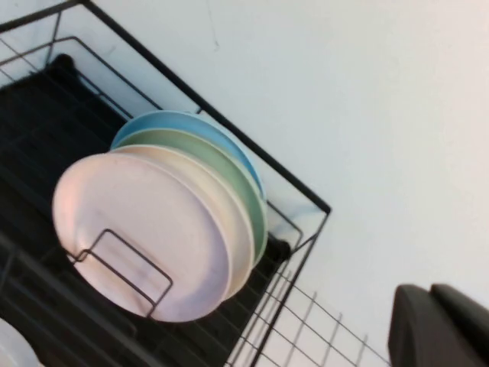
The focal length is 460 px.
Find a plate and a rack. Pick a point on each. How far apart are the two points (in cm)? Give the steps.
Plate: pixel (124, 194), depth: about 40.4 cm
Rack: pixel (62, 116), depth: about 52.8 cm
Offset in the image plane: about 13.4 cm
Depth offset = 52.8 - 40.4 = 12.4 cm
Distance = sqrt(offset in the image plane^2 + depth offset^2) = sqrt(13.4^2 + 12.4^2) = 18.3 cm
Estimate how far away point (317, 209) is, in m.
0.578
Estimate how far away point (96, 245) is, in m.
0.450
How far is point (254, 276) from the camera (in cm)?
60.9
